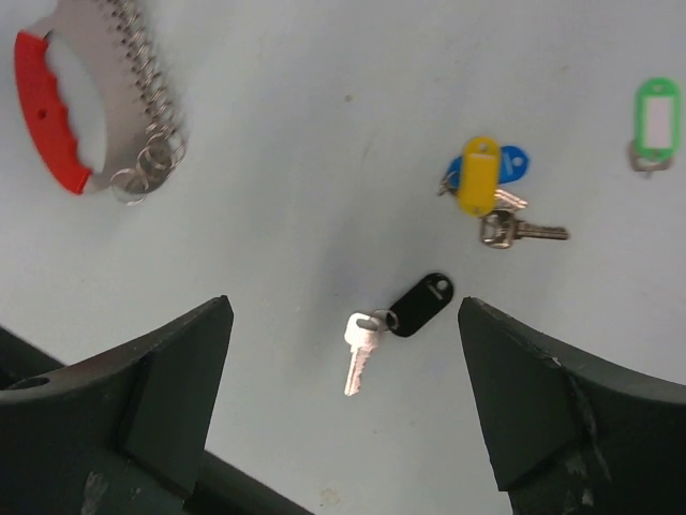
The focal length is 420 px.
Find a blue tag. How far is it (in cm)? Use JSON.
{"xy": [516, 160], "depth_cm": 25.5}
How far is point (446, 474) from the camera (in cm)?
26.1
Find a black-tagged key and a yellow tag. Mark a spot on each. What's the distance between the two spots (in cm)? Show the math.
Black-tagged key: pixel (424, 300), depth ≈ 25.9 cm
Yellow tag: pixel (479, 165), depth ≈ 25.1 cm
Gap across the image ≈ 8.8 cm
Depth gap = 25.9 - 25.1 = 0.8 cm
Total distance = sqrt(gap across the image^2 + depth gap^2) = sqrt(8.8^2 + 0.8^2) = 8.8 cm
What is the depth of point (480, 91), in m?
0.26
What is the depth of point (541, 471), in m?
0.09
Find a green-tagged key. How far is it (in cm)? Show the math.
Location: (658, 97)
Opposite edges: (657, 78), (657, 161)
Apparent size = 161 - 78 = 83 px
Actual size ≈ 4.9 cm
Distance from the camera = focal length * actual size / apparent size = 420 * 4.9 / 83 = 24.8 cm
